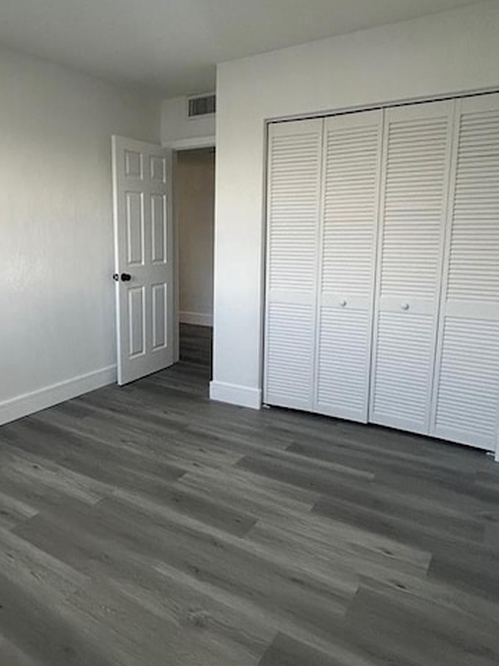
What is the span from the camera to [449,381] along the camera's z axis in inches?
125

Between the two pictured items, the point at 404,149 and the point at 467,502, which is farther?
the point at 404,149

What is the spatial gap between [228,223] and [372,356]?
136 cm

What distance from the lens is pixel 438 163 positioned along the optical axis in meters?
3.00

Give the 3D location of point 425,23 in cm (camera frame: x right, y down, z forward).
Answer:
(97, -175, 286)

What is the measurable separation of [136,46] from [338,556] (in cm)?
312

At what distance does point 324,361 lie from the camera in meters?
3.52

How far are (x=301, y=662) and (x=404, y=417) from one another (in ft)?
6.45

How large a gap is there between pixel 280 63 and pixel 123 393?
2.67 metres

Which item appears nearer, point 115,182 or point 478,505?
point 478,505

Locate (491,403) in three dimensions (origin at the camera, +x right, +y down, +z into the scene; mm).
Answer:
(1368, 398, 3071)

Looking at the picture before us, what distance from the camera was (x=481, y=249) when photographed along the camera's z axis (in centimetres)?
296

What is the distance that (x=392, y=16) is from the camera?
282cm

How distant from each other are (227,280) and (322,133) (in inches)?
46.7

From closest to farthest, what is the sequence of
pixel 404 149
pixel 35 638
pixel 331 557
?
pixel 35 638 < pixel 331 557 < pixel 404 149

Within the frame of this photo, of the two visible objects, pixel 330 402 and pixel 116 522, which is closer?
pixel 116 522

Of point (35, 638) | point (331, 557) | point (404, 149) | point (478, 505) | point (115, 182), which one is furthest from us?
point (115, 182)

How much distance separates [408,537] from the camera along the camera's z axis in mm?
2282

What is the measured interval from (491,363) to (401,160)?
1.30 metres

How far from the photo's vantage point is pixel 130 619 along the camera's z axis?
67.1 inches

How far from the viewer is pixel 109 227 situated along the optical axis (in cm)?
402

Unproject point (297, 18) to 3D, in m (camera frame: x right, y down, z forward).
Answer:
(0.25, -1.77, 2.77)

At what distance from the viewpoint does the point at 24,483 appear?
251 cm
